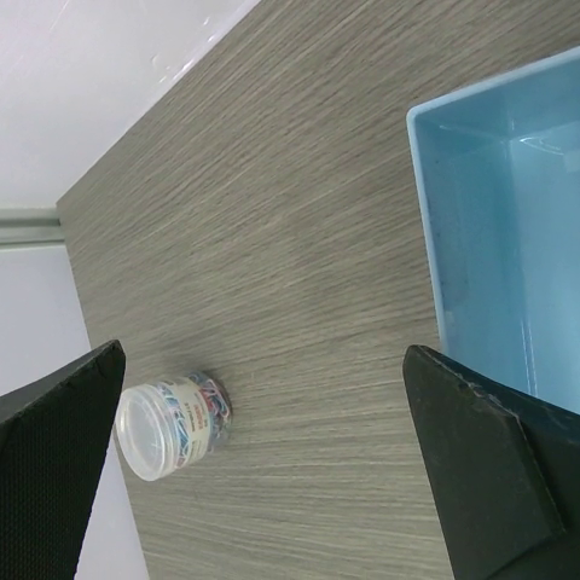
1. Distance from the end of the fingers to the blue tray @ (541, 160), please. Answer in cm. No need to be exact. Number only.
12
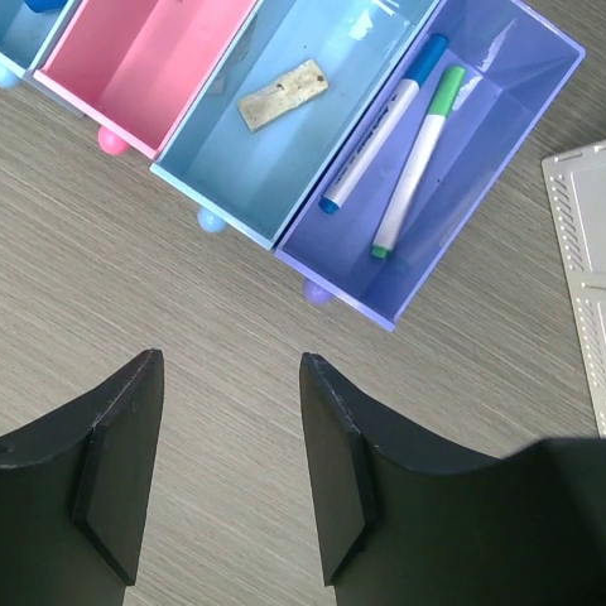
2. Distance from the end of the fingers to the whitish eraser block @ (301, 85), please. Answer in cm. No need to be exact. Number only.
21
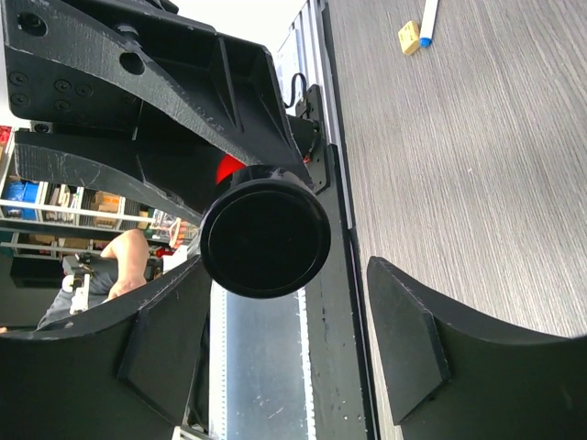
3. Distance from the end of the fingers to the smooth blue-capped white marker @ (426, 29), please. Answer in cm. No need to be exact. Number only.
38
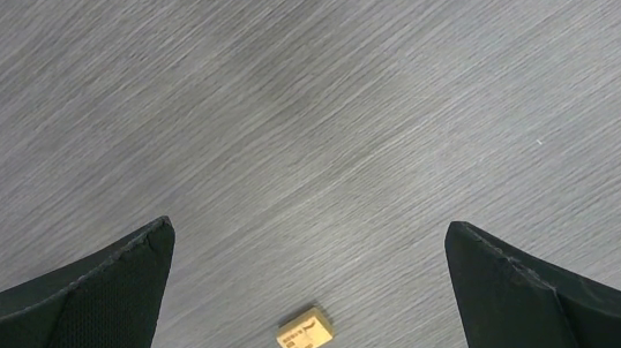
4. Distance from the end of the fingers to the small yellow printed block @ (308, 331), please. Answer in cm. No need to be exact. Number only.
17
